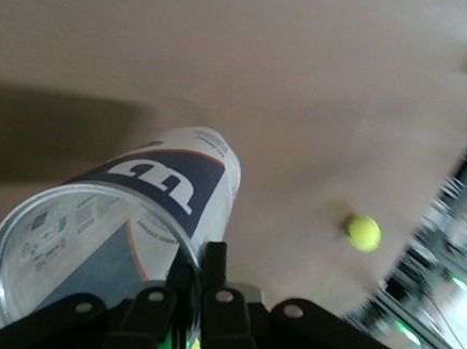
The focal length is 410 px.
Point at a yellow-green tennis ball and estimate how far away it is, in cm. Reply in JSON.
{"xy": [363, 230], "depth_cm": 81.5}
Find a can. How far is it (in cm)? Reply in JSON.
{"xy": [101, 233], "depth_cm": 21.3}
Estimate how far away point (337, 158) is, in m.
0.651
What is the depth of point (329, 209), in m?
0.740
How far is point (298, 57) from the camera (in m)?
0.455
